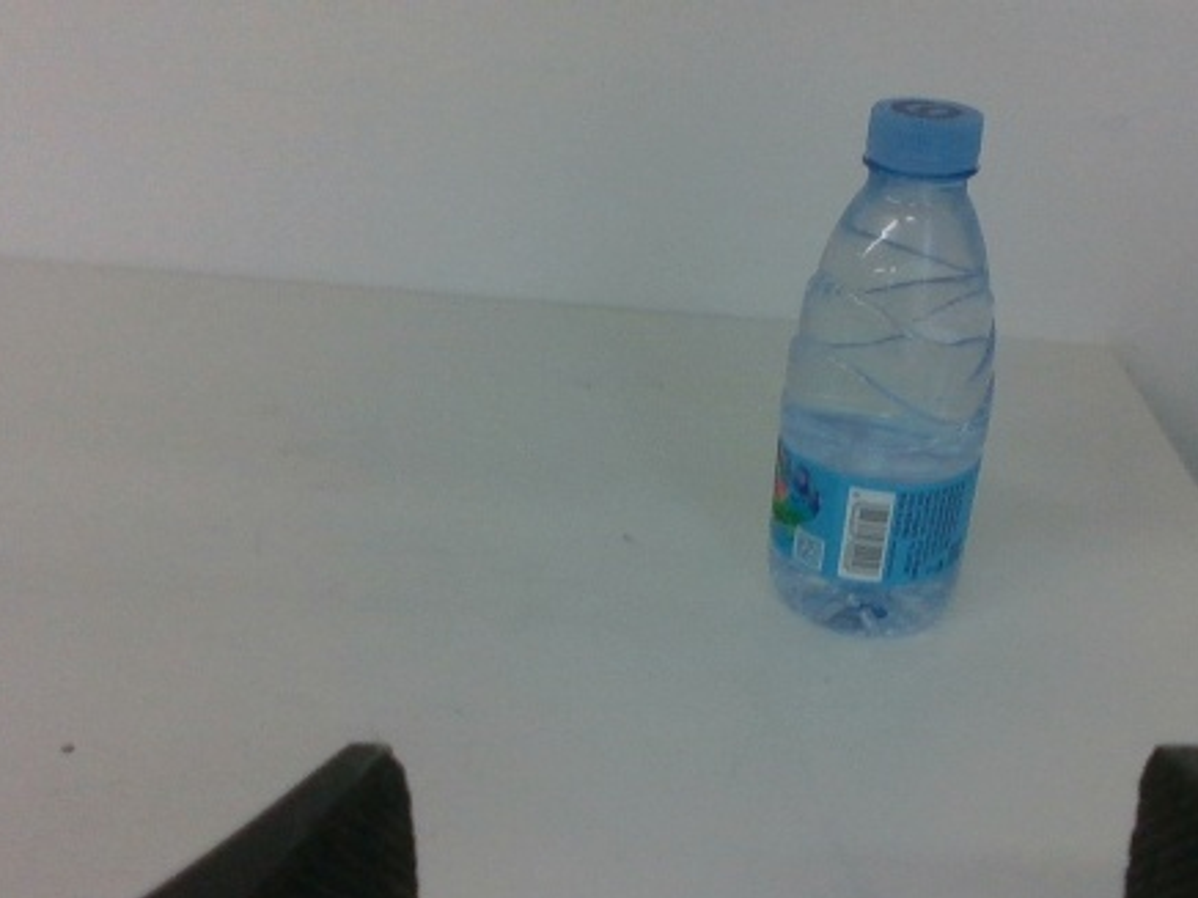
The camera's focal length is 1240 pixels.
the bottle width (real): 6.3 cm
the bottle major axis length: 16.7 cm
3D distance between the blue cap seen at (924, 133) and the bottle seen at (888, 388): 7.4 cm
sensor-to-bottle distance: 37.3 cm
